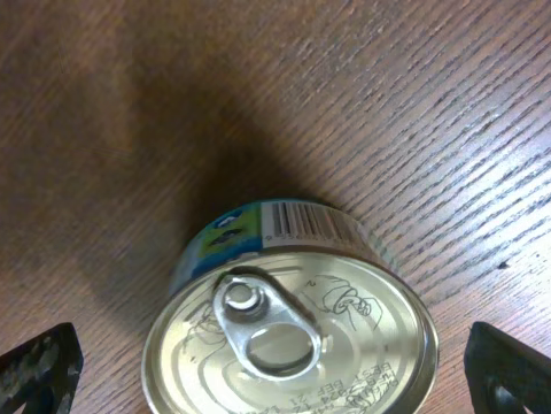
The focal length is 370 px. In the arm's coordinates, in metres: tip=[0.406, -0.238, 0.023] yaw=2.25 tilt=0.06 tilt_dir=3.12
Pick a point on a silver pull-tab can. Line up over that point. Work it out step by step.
Silver pull-tab can: at (290, 334)
Spot straight below the gripper: (274, 342)
Error right in the image ≈ 0.005 m
Error up in the image ≈ 0.004 m
Image right, in the arm's axes = (cos(yaw), sin(yaw)) = (cos(2.25), sin(2.25)) = (-0.628, 0.778)
Image up, in the arm's axes = (-sin(yaw), cos(yaw)) = (-0.778, -0.628)
Move = error right × image right + error up × image up = 0.005 × (-0.628, 0.778) + 0.004 × (-0.778, -0.628) = (-0.006, 0.001) m
Goal = tip + move = (0.406, -0.238) + (-0.006, 0.001) = (0.400, -0.237) m
Length of the move = √((-0.006)² + 0.001²) = 0.006 m
Already lined up (within 0.02 m)? 0.006 < 0.02, so yes
